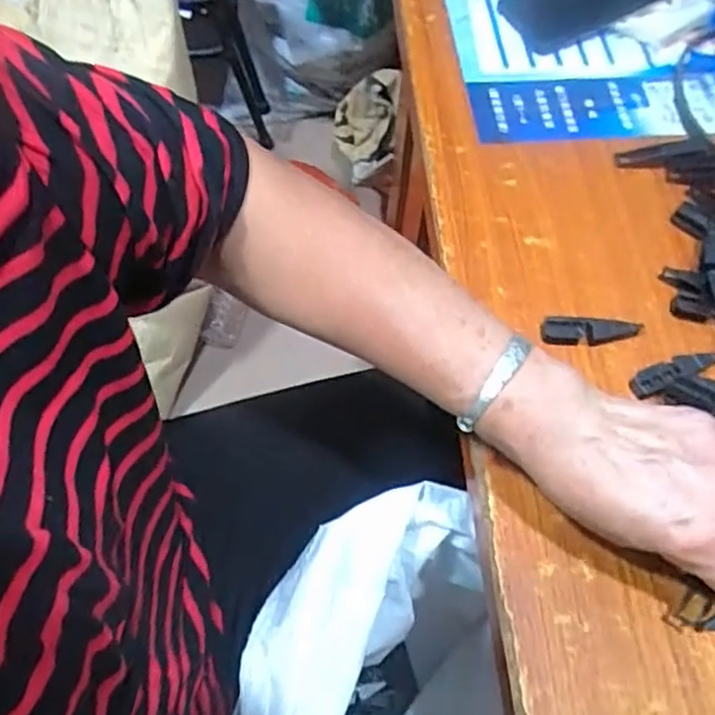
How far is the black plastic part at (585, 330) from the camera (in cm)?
44.9
